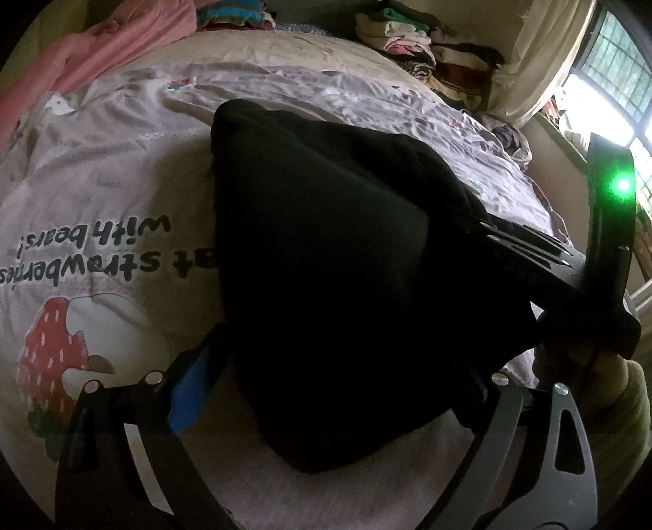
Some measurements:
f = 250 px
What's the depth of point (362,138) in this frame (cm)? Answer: 18.7
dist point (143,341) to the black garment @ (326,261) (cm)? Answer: 11.3
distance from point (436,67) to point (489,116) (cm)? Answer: 46.1
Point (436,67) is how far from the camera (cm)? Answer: 111.2
